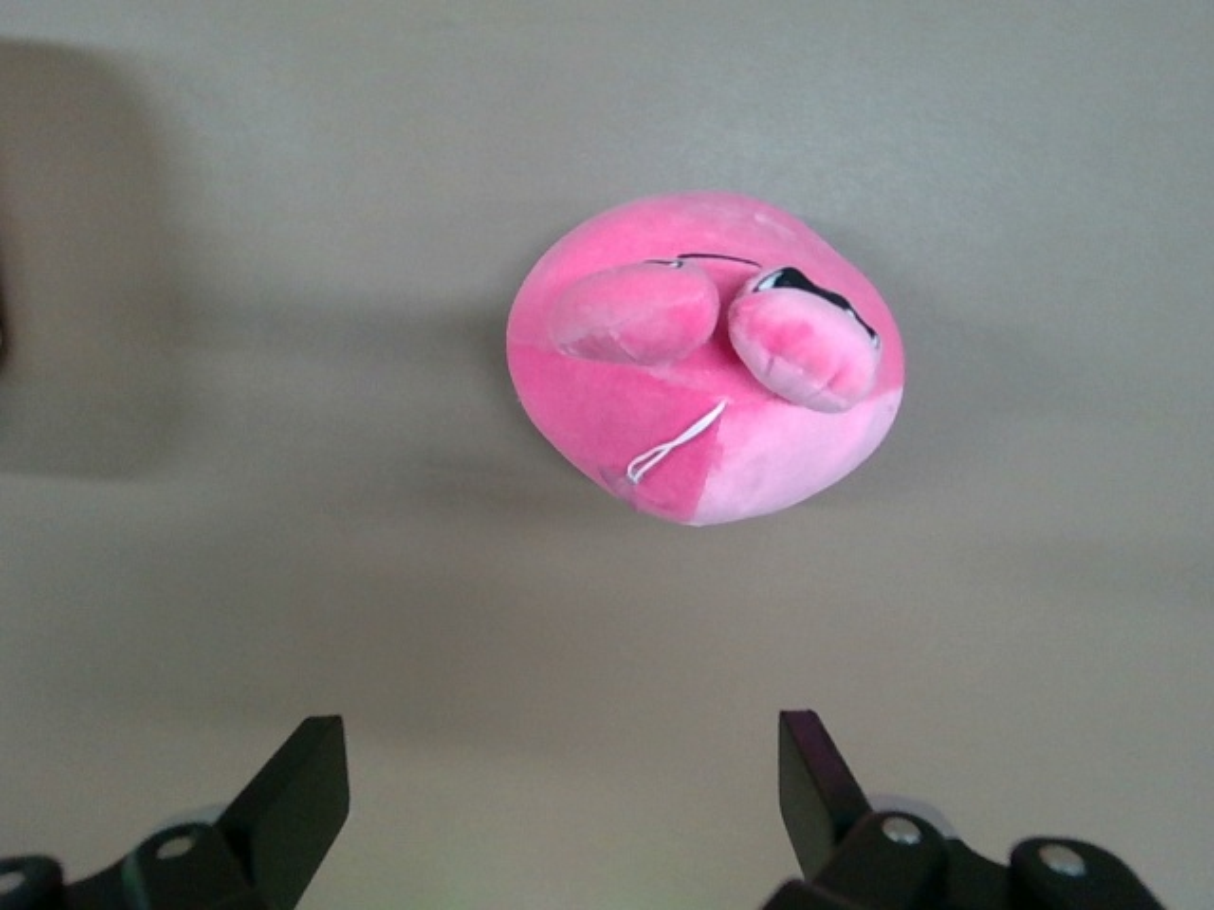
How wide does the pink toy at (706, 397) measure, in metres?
0.161 metres.

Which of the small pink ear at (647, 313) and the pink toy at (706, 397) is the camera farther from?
The pink toy.

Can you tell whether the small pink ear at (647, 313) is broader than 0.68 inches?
Yep.

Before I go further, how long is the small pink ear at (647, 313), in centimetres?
5.7 centimetres.

